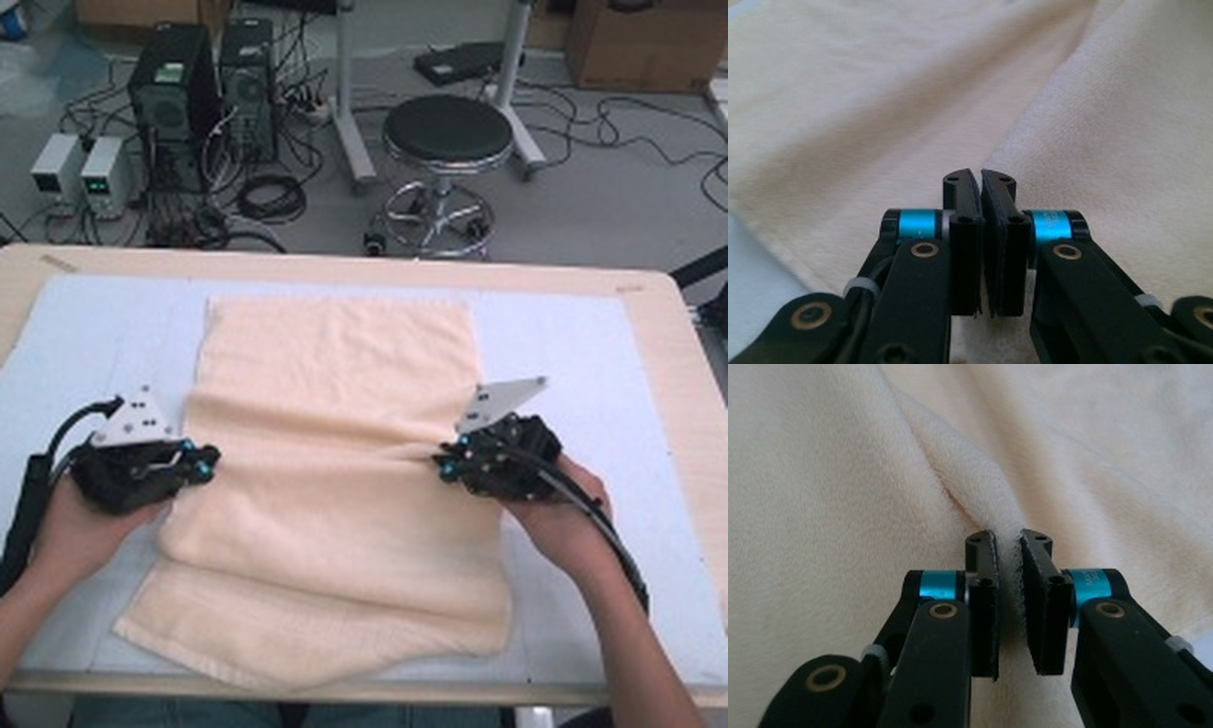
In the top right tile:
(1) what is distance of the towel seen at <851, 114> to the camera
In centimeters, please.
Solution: 19.8 cm
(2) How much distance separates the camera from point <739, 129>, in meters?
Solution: 0.199 m
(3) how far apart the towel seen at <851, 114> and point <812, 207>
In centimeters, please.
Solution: 6.3 cm
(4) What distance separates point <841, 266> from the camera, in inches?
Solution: 6.0 in
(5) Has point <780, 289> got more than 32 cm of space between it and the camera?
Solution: No
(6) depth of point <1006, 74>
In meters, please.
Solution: 0.234 m
